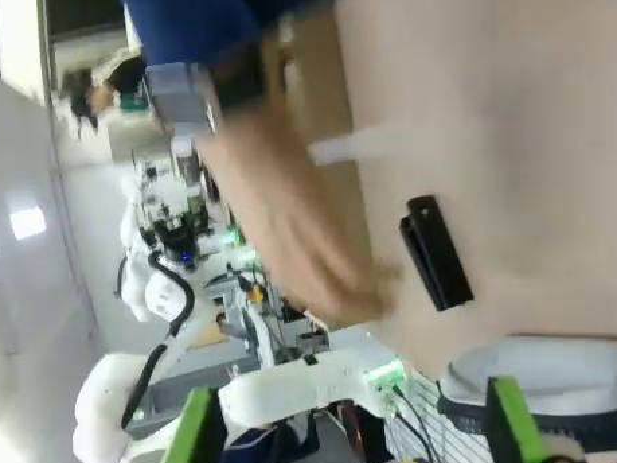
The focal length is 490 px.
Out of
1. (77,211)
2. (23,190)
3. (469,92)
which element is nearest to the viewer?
(469,92)

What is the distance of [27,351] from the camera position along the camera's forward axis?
10.520 feet

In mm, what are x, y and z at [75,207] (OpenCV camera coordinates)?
(-2833, -320, 5421)

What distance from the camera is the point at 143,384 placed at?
0.988 metres

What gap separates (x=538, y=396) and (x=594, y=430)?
54mm

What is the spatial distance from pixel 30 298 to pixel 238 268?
2338 millimetres

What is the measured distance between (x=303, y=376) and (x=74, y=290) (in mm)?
4922

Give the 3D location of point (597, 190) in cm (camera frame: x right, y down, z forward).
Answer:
(19.3, -3.0, 28.3)

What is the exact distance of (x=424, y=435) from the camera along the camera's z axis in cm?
93.9

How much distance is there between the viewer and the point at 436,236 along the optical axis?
0.482m

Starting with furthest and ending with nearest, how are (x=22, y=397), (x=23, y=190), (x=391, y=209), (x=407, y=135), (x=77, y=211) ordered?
(x=77, y=211) → (x=23, y=190) → (x=22, y=397) → (x=391, y=209) → (x=407, y=135)

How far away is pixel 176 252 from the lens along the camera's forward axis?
104.7 cm

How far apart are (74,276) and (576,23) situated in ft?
18.974

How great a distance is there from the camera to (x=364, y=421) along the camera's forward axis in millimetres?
2260

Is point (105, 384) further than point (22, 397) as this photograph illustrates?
No

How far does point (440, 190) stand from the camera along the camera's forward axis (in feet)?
1.590

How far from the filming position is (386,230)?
2.068 feet

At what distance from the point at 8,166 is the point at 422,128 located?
14.499ft

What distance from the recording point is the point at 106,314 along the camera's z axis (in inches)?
216.03

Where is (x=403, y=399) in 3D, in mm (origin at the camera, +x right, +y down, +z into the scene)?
(199, 348, 950)

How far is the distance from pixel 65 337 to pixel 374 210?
4.496 metres

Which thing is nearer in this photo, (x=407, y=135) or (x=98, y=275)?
(x=407, y=135)

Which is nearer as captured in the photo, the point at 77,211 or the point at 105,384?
the point at 105,384
